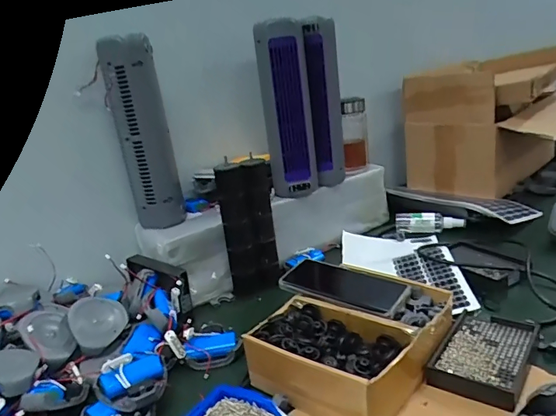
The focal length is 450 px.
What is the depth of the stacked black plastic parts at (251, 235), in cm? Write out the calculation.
Edges: (240, 163), (257, 289)
Physical size ≈ 20.7 cm
Size in pixels = √((257 - 240)² + (289 - 163)²) = 127 px
Distance = focal length × physical size / size in pixels = 450 × 20.7 / 127 = 73.3 cm
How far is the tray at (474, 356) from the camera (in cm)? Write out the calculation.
Edges: (431, 356), (523, 386)
Physical size ≈ 11.3 cm
Size in pixels = √((523 - 431)² + (386 - 356)²) = 97 px
Distance = focal length × physical size / size in pixels = 450 × 11.3 / 97 = 52.4 cm
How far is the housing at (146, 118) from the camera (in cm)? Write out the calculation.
Edges: (121, 36), (161, 228)
Physical size ≈ 31.3 cm
Size in pixels = √((161 - 121)² + (228 - 36)²) = 196 px
Distance = focal length × physical size / size in pixels = 450 × 31.3 / 196 = 71.9 cm
